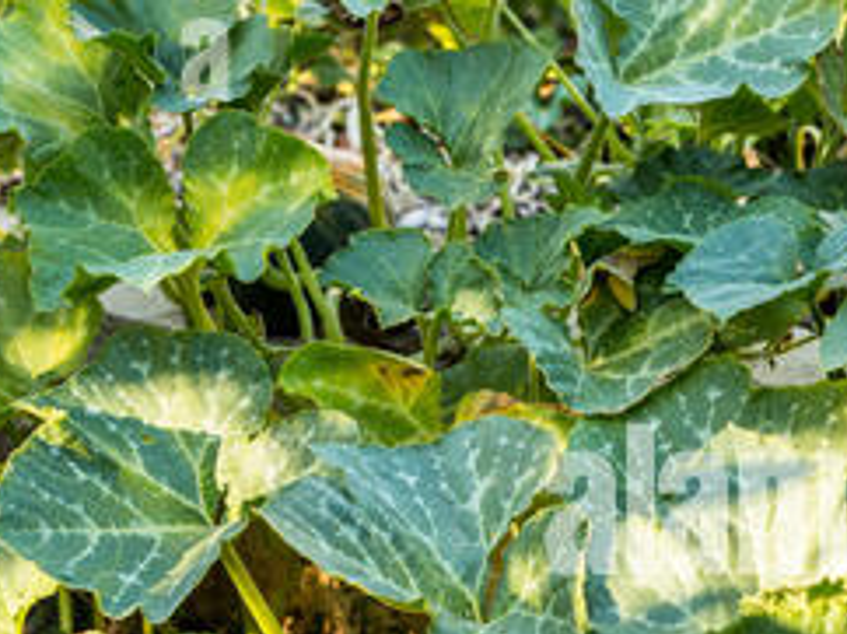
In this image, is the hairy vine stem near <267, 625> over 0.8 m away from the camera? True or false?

true

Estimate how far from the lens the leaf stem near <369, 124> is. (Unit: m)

Somewhere near 1.7 m.

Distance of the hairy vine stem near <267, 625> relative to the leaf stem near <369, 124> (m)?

Looks like 0.4 m.

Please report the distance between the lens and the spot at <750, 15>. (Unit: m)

Estimated at 1.5 m.

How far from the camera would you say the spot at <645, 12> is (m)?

It's 1.5 m away.

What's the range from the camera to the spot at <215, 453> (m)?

Estimated at 1.5 m.

